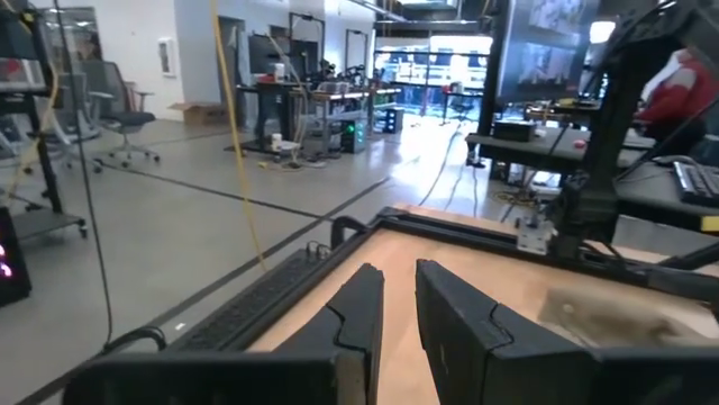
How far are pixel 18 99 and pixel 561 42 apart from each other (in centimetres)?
277.6

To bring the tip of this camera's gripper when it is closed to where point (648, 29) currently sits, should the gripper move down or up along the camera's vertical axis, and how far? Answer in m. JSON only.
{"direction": "up", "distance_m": 0.243}

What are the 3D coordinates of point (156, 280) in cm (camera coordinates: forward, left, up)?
(205.6, 117.1, -42.3)

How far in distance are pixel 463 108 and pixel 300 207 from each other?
3267 millimetres

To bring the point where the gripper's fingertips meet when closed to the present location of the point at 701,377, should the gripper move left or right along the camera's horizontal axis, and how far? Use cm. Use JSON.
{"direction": "right", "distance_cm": 2.3}

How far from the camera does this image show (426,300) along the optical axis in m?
0.09

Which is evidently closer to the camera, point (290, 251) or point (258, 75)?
point (290, 251)

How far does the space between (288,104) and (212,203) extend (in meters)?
2.09

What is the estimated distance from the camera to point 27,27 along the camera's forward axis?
6.344 ft

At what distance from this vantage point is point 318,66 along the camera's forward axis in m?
5.05

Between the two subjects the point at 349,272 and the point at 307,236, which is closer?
the point at 349,272

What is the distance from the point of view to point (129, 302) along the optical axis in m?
1.87

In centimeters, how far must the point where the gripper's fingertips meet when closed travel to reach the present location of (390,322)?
41.3

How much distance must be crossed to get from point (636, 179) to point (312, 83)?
439.0cm

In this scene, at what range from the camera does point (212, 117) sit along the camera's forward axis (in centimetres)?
597.1

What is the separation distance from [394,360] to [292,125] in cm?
478.2

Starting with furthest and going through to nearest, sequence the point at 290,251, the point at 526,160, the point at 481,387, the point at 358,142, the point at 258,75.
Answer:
1. the point at 358,142
2. the point at 258,75
3. the point at 290,251
4. the point at 526,160
5. the point at 481,387

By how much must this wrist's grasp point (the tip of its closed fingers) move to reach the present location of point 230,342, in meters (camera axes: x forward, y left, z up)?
(0.311, 0.163, -0.139)

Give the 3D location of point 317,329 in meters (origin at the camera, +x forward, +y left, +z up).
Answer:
(0.064, 0.008, -0.022)

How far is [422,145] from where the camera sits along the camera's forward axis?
18.502ft

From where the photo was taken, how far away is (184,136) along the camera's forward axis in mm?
5409

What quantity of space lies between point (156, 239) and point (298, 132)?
270.3 cm

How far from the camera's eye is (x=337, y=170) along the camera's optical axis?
4.46 meters

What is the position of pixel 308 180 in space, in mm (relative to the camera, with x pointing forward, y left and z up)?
(4010, 595, 282)

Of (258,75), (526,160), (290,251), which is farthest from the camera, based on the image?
(258,75)

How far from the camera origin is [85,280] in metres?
2.01

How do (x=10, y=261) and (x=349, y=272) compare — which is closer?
(x=349, y=272)
